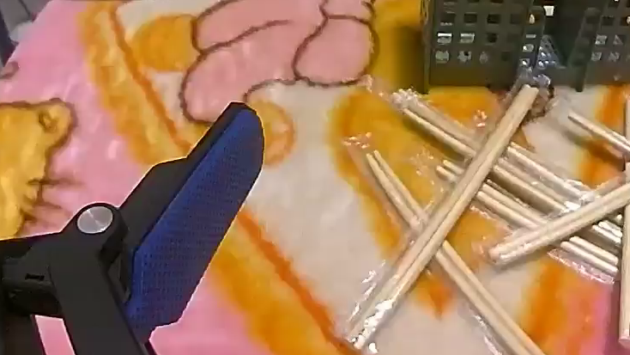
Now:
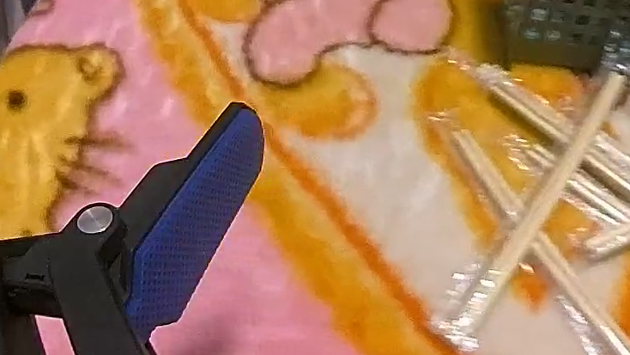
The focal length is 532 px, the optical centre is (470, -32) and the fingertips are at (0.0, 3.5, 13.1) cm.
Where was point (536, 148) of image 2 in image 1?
[444, 163]
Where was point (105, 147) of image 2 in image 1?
[60, 185]
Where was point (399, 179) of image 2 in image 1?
[314, 199]
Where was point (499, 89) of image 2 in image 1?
[411, 111]
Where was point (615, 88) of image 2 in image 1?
[528, 100]
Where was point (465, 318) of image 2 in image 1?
[369, 324]
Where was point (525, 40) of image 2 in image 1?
[437, 63]
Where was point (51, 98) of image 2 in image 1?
[16, 147]
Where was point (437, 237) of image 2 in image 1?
[346, 251]
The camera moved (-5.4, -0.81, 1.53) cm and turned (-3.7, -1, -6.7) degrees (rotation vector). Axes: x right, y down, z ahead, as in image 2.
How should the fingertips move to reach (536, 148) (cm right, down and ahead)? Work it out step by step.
In image 1: (444, 163)
Lens distortion: small
Without the rotation = (444, 163) rotated by (3.7, 1, 6.7) degrees = (434, 121)
Parallax in x = 434 − 536 = -102 px
Pixels from centre = 434 − 470 = -36 px
Depth = (focal length × move right − pixels from centre × move ahead) / parallax = (532 × (-5.4) − (-36) × 1.53) / (-102) = (-2872.8 − (-55.08)) / (-102) = -2817.72 / (-102) = 27.6 cm
Right of the camera ≈ 3.5 cm
Down from the camera ≈ 9.7 cm
Offset = (right, down, depth) − fingertips = (3.5, 9.7, 27.6) − (0.0, 3.5, 13.1) = (3.5, 6.2, 14.5) cm
Between the fingers? no
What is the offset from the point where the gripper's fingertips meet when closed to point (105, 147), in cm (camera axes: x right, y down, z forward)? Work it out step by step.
In image 1: (60, 185)
Lens distortion: too large to triangulate
Depth ≈ 19.7 cm
Right of the camera ≈ -17.3 cm
Down from the camera ≈ 8.5 cm
Offset = (right, down, depth) − fingertips = (-17.3, 8.5, 19.7) − (0.0, 3.5, 13.1) = (-17.3, 5.0, 6.6) cm
Between the fingers? no
